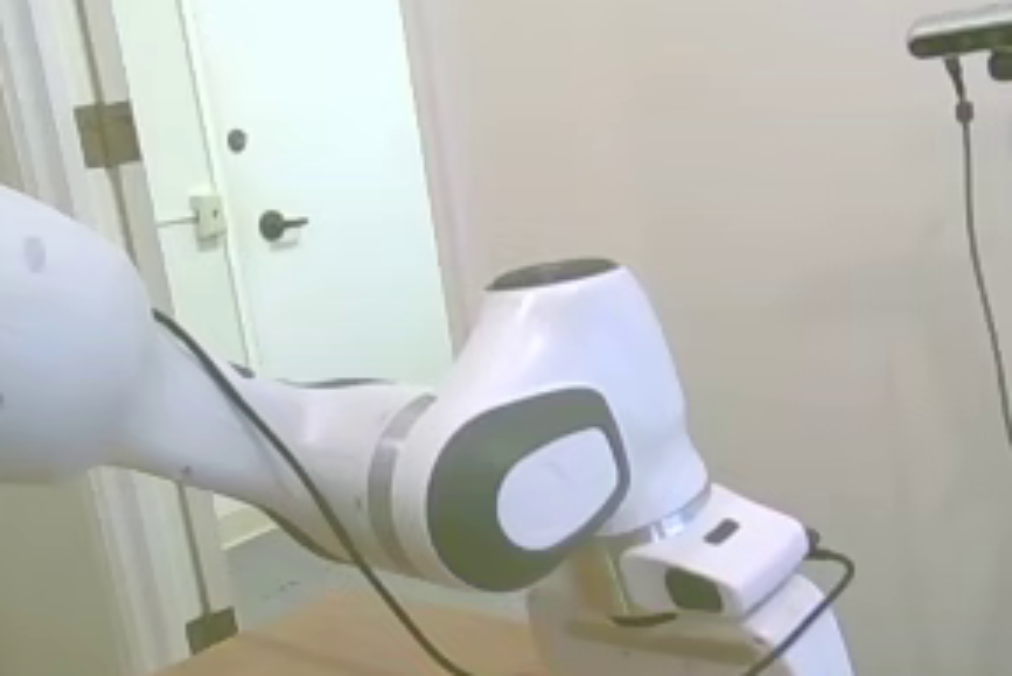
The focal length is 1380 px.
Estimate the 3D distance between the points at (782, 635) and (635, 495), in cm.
9.7
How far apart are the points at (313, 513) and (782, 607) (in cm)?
23.3
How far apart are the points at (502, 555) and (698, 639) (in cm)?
15.1
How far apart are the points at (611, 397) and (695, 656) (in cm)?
15.3
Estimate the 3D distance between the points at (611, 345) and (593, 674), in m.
0.220
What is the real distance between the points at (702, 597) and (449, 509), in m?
0.142
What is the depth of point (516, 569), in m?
0.612
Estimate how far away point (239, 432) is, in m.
0.652
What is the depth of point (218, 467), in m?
0.646
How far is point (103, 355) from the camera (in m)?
0.486
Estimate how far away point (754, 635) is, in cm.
66.2
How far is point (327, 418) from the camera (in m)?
0.679
